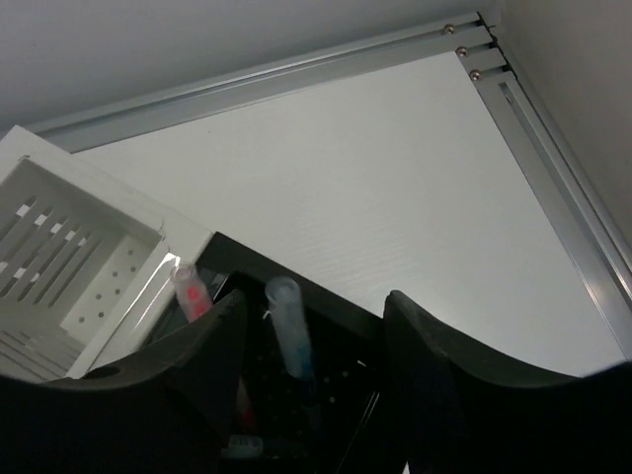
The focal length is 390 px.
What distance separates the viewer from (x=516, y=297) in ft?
0.931

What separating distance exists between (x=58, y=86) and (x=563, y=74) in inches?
17.65

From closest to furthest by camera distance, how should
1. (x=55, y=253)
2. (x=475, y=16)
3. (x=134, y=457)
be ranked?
1. (x=134, y=457)
2. (x=55, y=253)
3. (x=475, y=16)

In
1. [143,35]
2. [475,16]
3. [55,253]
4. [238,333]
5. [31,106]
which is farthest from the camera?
[475,16]

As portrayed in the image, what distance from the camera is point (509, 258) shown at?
293 millimetres

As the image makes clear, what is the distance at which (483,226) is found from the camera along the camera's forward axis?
300mm

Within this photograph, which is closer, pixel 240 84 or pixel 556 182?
pixel 556 182

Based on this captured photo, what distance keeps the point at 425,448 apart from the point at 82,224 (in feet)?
0.693

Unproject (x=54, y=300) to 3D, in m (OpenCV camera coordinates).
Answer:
(-0.160, 0.037, 0.231)

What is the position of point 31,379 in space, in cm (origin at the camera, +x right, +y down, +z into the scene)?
(-14.4, 7.0, 19.1)

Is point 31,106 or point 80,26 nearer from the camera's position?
point 80,26

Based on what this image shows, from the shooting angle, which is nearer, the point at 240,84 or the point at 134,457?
the point at 134,457

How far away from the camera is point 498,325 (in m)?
0.277

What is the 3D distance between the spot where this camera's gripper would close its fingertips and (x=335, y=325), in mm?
13

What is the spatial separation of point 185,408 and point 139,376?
0.014 metres

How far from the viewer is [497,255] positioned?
29.3 cm

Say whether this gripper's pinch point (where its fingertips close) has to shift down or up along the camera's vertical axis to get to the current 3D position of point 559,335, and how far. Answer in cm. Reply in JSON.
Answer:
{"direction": "down", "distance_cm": 4.5}

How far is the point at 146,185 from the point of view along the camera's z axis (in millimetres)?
303

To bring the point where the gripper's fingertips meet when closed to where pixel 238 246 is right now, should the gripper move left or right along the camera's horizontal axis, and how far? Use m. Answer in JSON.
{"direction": "left", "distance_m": 0.032}

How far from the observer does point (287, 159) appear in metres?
0.313

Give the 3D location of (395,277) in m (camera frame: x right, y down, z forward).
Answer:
(0.055, 0.028, 0.285)

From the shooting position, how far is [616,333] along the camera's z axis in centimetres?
28.1

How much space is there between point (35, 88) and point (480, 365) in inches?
15.68

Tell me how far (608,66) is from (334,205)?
0.822 feet

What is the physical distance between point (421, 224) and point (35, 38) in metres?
0.323

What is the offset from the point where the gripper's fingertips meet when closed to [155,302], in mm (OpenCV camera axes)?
(-62, 1, 1)

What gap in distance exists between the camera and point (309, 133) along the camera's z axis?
321mm
